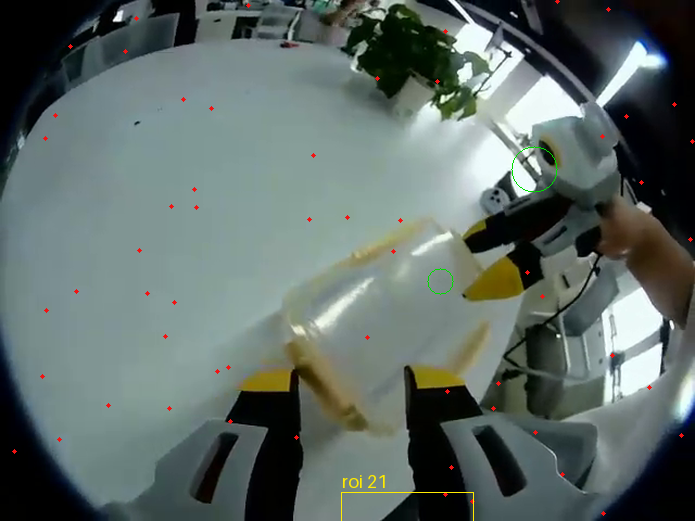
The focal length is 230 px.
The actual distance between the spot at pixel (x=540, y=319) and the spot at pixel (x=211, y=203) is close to 1.268 metres.
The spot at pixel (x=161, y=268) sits 0.146 metres from the camera.
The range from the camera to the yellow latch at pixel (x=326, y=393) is 0.107 metres.
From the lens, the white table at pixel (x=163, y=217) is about 0.162 metres away.
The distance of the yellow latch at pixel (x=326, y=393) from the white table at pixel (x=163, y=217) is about 0.209 metres.
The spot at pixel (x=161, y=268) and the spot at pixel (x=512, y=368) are 1.786 metres apart.
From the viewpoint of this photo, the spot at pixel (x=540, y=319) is 0.824 metres away.
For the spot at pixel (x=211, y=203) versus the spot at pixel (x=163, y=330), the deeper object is the spot at pixel (x=211, y=203).
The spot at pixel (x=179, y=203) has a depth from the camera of 0.176 metres.
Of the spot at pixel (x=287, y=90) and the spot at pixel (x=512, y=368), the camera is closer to the spot at pixel (x=287, y=90).
